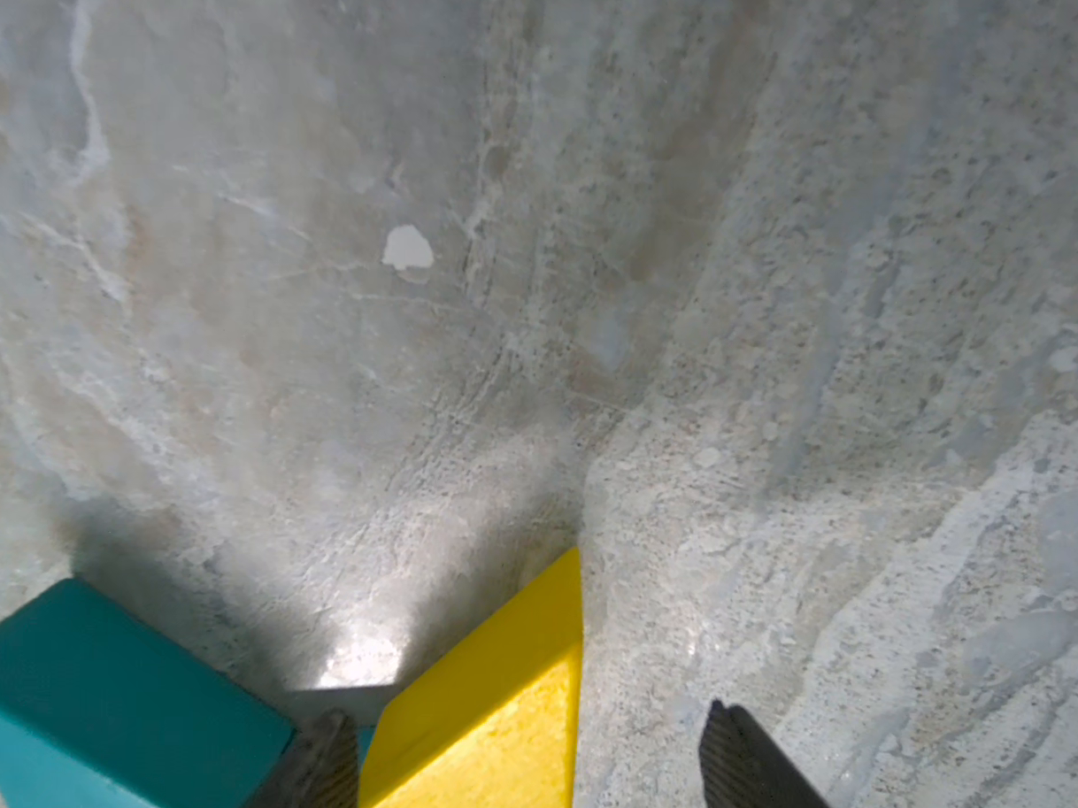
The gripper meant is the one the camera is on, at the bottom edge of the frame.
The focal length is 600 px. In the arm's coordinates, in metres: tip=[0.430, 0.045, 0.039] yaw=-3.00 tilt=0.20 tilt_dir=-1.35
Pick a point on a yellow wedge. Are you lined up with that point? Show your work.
Yellow wedge: at (483, 751)
Where the gripper would land: (522, 762)
Gap right in the picture ~ -0.006 m
Gap up in the picture ~ 0.002 m
Picture right, in the arm's axes = (cos(yaw), sin(yaw)) = (cos(-3.00), sin(-3.00)) = (-0.990, -0.141)
Picture up, in the arm's axes = (-sin(yaw), cos(yaw)) = (0.141, -0.990)
Move = gap right * picture right + gap up * picture up = -0.006 * (-0.990, -0.141) + 0.002 * (0.141, -0.990) = (0.006, -0.001) m
Target = tip + move = (0.430, 0.045) + (0.006, -0.001) = (0.436, 0.044) m
Length of the move = sqrt(0.006**2 + (-0.001)**2) = 0.006 m
Lined up (within 0.02 m)? 0.006 < 0.02, so yes
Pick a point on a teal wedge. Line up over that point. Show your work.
Teal wedge: at (96, 704)
Where the gripper would land: (522, 762)
Gap right in the picture ~ -0.078 m
Gap up in the picture ~ 0.003 m
Picture right, in the arm's axes = (cos(yaw), sin(yaw)) = (cos(-3.00), sin(-3.00)) = (-0.990, -0.141)
Picture up, in the arm's axes = (-sin(yaw), cos(yaw)) = (0.141, -0.990)
Move = gap right * picture right + gap up * picture up = -0.078 * (-0.990, -0.141) + 0.003 * (0.141, -0.990) = (0.078, 0.008) m
Target = tip + move = (0.430, 0.045) + (0.078, 0.008) = (0.508, 0.053) m
Length of the move = sqrt(0.078**2 + 0.008**2) = 0.078 m
Lined up before moving (within 0.02 m)? 0.078 >= 0.02, so no
